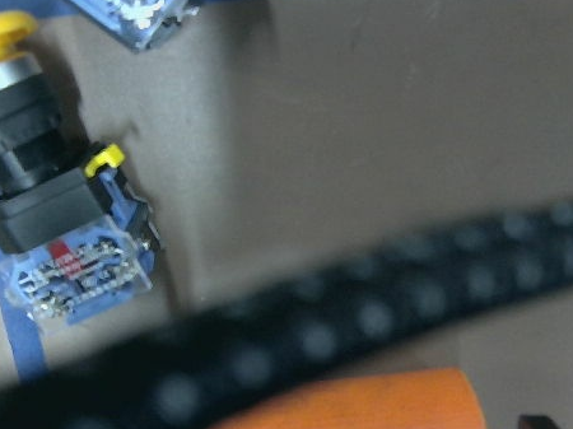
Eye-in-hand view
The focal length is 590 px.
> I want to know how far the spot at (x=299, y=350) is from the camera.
around 18.4 cm
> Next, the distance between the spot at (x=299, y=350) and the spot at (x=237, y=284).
around 2.8 cm
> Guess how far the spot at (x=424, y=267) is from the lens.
around 18.6 cm
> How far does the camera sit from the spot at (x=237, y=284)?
around 18.6 cm
